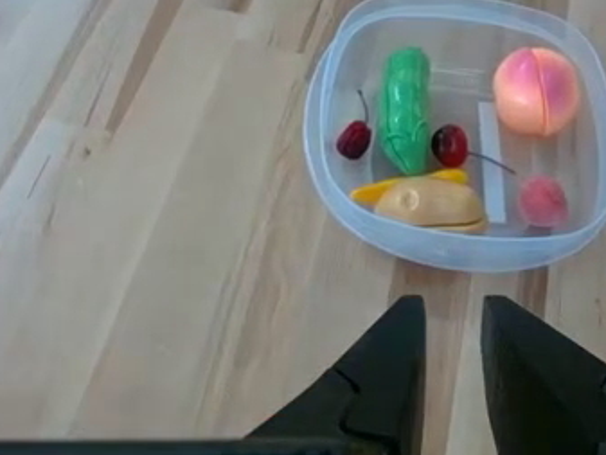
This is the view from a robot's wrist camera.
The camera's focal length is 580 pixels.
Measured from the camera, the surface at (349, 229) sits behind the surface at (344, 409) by 26.9cm.
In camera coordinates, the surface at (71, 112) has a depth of 37.2cm.
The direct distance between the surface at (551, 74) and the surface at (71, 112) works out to 28.3cm.
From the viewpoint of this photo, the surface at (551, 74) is 31.8cm away.
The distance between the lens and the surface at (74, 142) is 36.2cm.
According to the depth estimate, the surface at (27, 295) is 32.3cm from the camera.
